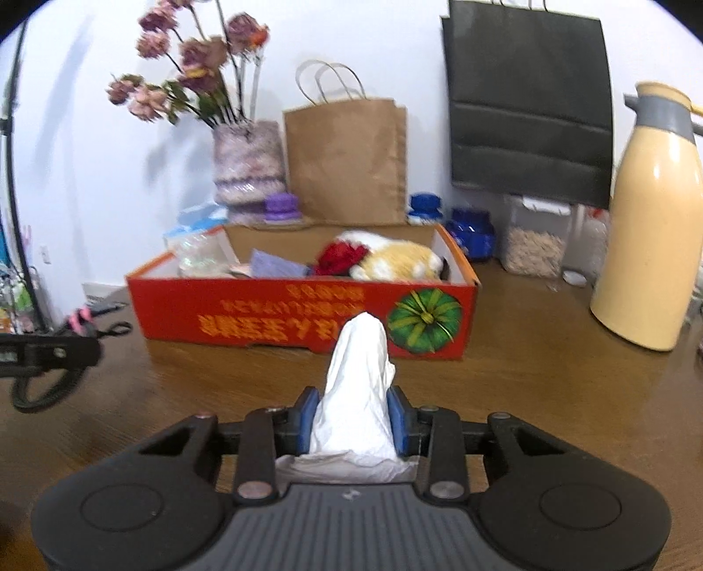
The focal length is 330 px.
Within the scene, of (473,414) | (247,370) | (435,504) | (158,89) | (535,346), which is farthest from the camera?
(158,89)

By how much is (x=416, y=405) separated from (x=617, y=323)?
0.897 ft

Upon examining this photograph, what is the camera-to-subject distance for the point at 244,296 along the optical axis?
0.840 feet

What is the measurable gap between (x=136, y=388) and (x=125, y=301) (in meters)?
0.229

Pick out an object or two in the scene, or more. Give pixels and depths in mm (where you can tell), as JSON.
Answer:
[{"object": "cream thermos", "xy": [646, 246]}, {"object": "wooden table", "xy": [549, 387], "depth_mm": 227}]

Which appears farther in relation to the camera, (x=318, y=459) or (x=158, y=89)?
(x=158, y=89)

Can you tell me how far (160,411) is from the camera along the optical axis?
207mm

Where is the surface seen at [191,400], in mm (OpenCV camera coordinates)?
(-122, 63, 221)

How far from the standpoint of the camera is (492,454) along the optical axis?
78 mm

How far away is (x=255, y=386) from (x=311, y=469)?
158 mm

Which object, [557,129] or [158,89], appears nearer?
[557,129]

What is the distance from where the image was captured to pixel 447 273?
32.9 centimetres

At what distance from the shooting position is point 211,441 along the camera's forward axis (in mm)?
77

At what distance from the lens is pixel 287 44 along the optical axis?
1.506 ft

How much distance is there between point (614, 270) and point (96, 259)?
1.327m

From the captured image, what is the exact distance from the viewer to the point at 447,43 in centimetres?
35.0

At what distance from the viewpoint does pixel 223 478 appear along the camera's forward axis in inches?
6.32

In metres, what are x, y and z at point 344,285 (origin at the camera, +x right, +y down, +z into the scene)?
(-0.006, -0.023, 0.241)
